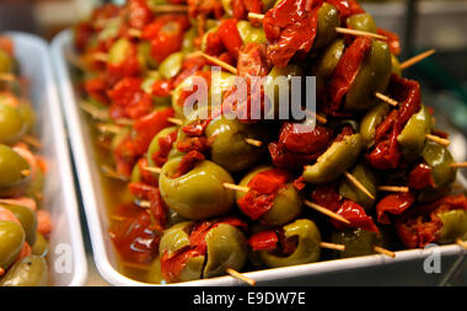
Q: How far from the camera would you say the pile of stuffed olives at (267, 156) is (metres)? No need to be exact. Number only.
A: 0.41
